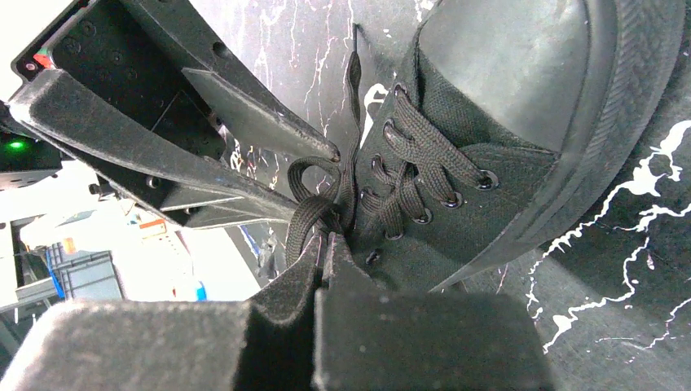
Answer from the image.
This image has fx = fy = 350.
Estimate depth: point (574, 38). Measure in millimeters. 87mm
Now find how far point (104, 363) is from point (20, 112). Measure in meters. 0.137m
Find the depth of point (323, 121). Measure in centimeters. 25.9cm
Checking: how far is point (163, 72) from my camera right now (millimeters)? 170mm
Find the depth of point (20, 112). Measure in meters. 0.121m
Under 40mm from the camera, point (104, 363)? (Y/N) Y
